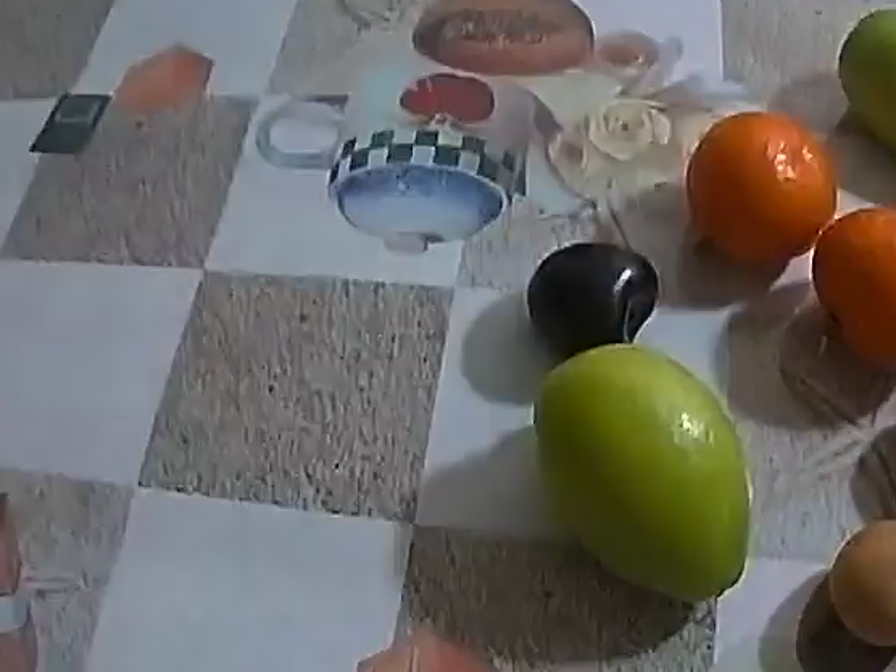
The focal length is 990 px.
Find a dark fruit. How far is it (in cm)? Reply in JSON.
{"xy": [592, 297], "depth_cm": 21.1}
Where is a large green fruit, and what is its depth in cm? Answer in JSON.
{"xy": [637, 450], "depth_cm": 17.9}
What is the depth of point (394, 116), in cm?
26.6
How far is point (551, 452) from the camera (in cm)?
18.7
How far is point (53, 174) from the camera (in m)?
0.27
